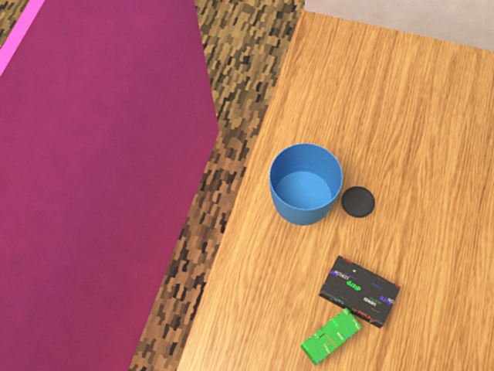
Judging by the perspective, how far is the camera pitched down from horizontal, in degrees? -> 67
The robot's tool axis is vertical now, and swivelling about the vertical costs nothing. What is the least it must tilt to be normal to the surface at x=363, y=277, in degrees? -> 0
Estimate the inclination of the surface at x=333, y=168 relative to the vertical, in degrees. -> 3
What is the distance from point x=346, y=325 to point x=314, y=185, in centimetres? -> 28
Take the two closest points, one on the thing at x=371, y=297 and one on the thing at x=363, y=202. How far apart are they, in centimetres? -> 9
